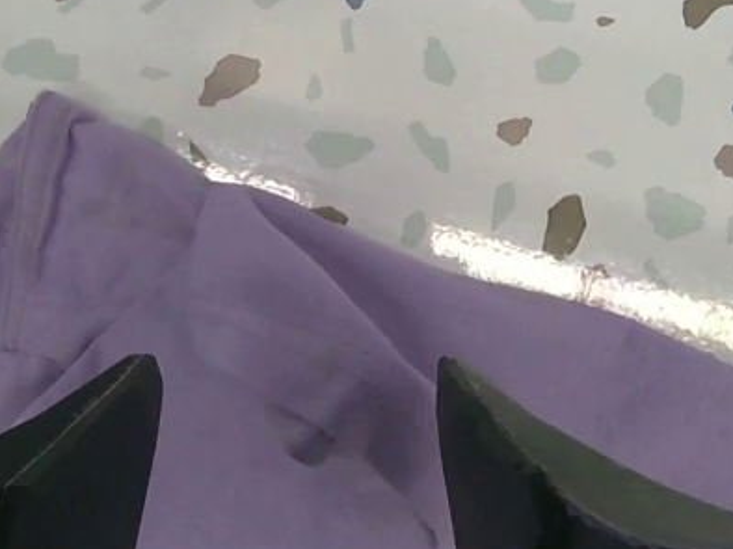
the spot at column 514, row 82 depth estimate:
0.23m
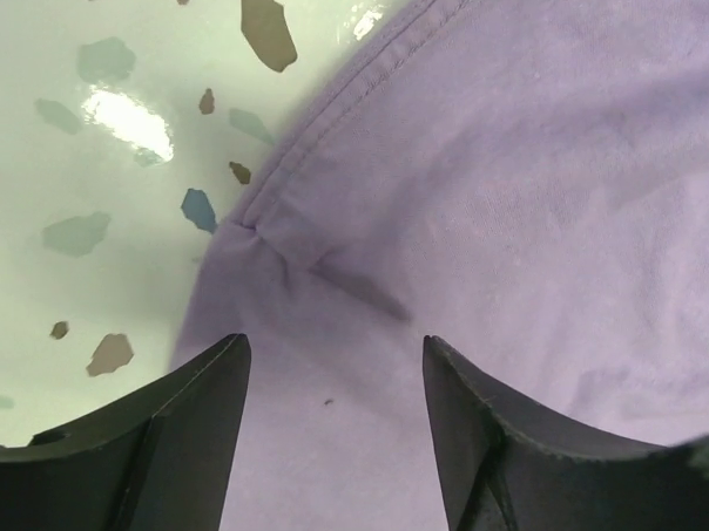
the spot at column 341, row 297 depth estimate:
0.16m
